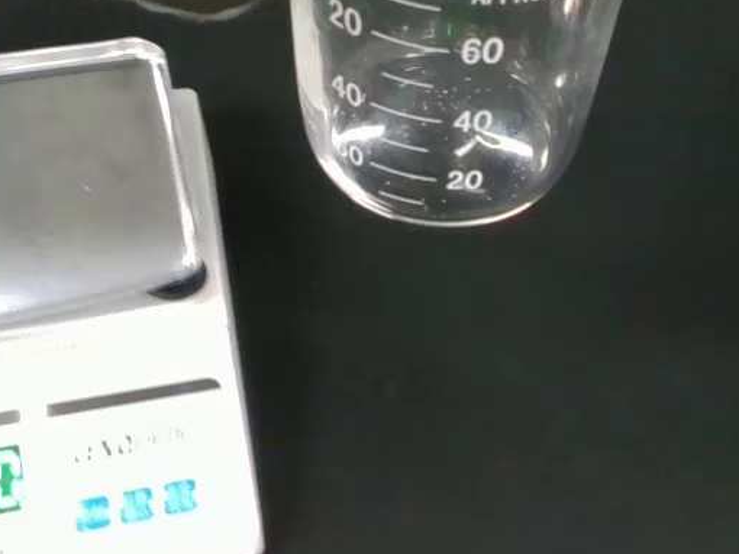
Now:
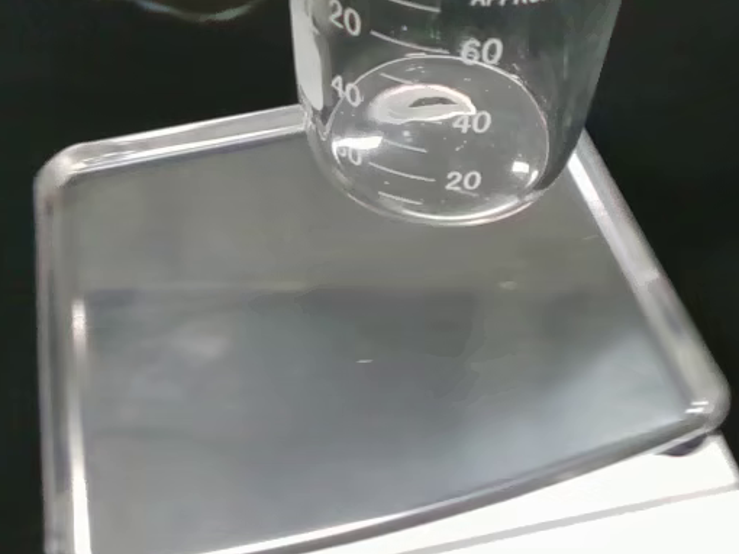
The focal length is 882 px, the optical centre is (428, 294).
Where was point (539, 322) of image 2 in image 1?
[101, 213]
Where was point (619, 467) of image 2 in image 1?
[136, 309]
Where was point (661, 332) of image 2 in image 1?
[187, 222]
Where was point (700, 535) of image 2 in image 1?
[182, 352]
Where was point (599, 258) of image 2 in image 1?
[160, 174]
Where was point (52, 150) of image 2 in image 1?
out of view
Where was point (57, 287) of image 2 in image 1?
out of view
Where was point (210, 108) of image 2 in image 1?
out of view
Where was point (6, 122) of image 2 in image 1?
out of view
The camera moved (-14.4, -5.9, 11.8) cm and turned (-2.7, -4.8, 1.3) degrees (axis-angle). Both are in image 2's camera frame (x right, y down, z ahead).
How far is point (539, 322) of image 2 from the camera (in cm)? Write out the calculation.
Match in image 1: (101, 213)
Lens distortion: small
Without the rotation = (101, 213) rotated by (2.7, 4.8, -1.3) degrees = (179, 180)
Parallax in x = 179 - 539 = -360 px
Pixels from centre = 179 - 428 = -249 px
Depth = (focal length * move right - pixels from centre * move ahead) / parallax = (882 * (-14.4) - (-249) * 11.8) / (-360) = (-12700.8 - (-2938.2)) / (-360) = -9762.6 / (-360) = 27.1 cm
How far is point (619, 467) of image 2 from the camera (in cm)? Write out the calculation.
Match in image 1: (136, 309)
Lens distortion: small
Without the rotation = (136, 309) rotated by (2.7, 4.8, -1.3) degrees = (216, 273)
Parallax in x = 216 - 619 = -403 px
Pixels from centre = 216 - 428 = -212 px
Depth = (focal length * move right - pixels from centre * move ahead) / parallax = (882 * (-14.4) - (-212) * 11.8) / (-403) = (-12700.8 - (-2501.6)) / (-403) = -10199.2 / (-403) = 25.3 cm
